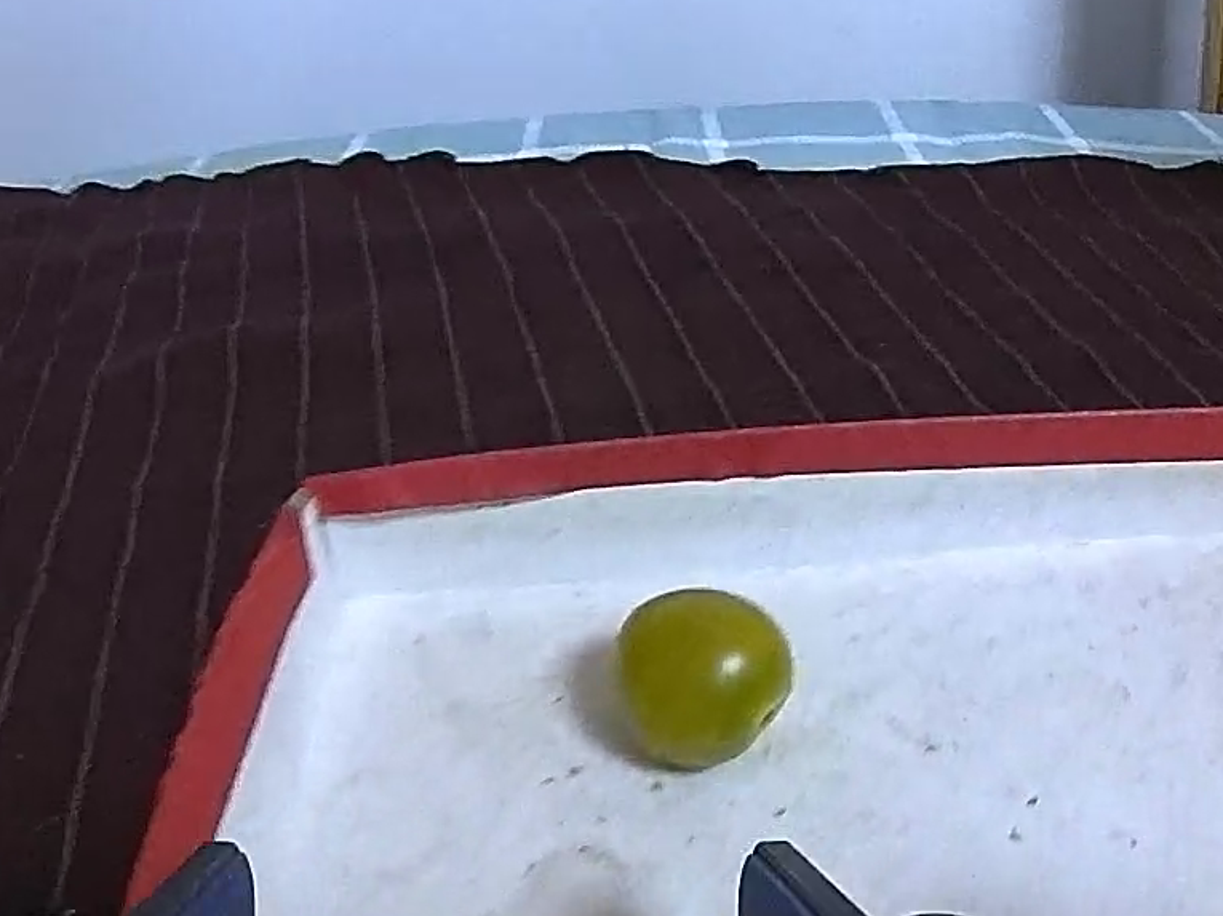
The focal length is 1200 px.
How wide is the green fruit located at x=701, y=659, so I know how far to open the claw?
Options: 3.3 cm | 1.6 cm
3.3 cm
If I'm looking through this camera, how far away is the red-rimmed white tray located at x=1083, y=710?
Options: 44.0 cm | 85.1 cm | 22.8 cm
22.8 cm
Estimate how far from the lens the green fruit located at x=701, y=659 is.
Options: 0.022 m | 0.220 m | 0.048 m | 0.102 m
0.220 m
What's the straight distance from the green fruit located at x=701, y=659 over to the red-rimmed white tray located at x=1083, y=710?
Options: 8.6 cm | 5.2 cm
8.6 cm
